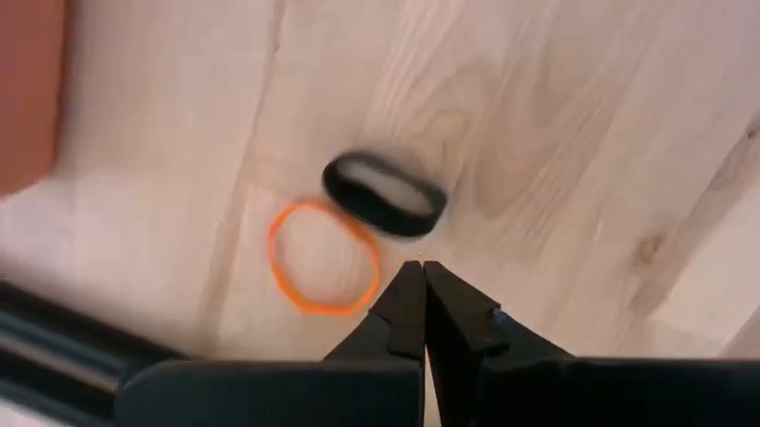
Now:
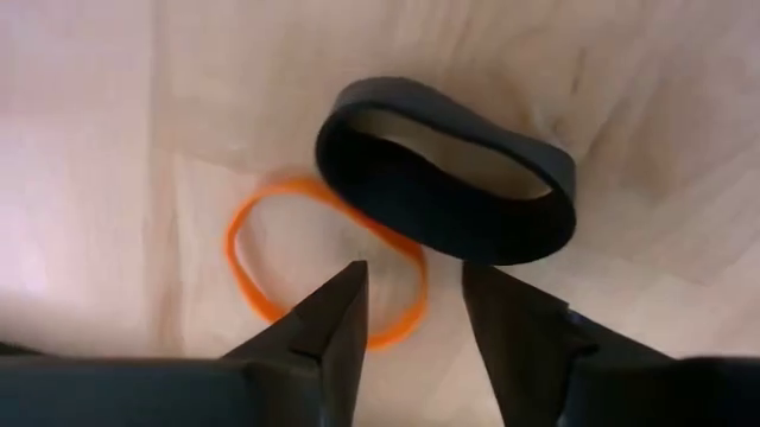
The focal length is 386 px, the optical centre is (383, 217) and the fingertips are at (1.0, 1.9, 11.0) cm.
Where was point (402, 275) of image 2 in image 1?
[365, 260]
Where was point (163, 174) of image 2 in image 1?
[240, 196]
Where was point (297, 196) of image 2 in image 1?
[309, 209]
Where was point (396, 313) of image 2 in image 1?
[362, 287]
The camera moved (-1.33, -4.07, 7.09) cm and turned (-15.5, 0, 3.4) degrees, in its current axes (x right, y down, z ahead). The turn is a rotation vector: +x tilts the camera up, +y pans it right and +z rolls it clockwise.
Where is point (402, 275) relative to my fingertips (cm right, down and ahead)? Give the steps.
Match in image 1: (365, 260)
Lens distortion: small
Without the rotation = (365, 260) rotated by (15.5, 0, -3.4) degrees = (364, 156)
Parallax in y = 156 − 275 = -119 px
Pixels from centre = 156 − 217 = -61 px
Depth = (focal length × move down − pixels from centre × move ahead) ÷ parallax = (386 × (-4.07) − (-61) × 7.09) ÷ (-119) = (-1571.02 − (-432.49)) ÷ (-119) = -1138.53 ÷ (-119) = 9.6 cm
Right of the camera = (x − centre x) × depth ÷ focal length = (402 − 383) × 9.6 ÷ 386 = 0.5 cm
Down from the camera = (y − centre y) × depth ÷ focal length = (275 − 217) × 9.6 ÷ 386 = 1.4 cm
Offset = (right, down, depth) − fingertips = (0.5, 1.4, 9.6) − (1.0, 1.9, 11.0) = (-0.5, -0.5, -1.4) cm
Would closing now pinch that exact spot? yes
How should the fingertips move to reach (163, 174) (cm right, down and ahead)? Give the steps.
Match in image 1: (240, 196)
Lens distortion: small
Without the rotation = (240, 196) rotated by (15.5, 0, -3.4) degrees = (229, 96)
Parallax in y = 96 − 174 = -78 px
Pixels from centre = 96 − 217 = -121 px
Depth = (focal length × move down − pixels from centre × move ahead) ÷ parallax = (386 × (-4.07) − (-121) × 7.09) ÷ (-78) = (-1571.02 − (-857.89)) ÷ (-78) = -713.13 ÷ (-78) = 9.1 cm
Right of the camera = (x − centre x) × depth ÷ focal length = (163 − 383) × 9.1 ÷ 386 = -5.2 cm
Down from the camera = (y − centre y) × depth ÷ focal length = (174 − 217) × 9.1 ÷ 386 = -1.0 cm
Offset = (right, down, depth) − fingertips = (-5.2, -1.0, 9.1) − (1.0, 1.9, 11.0) = (-6.2, -2.9, -1.9) cm
Would closing now pinch that exact spot? no
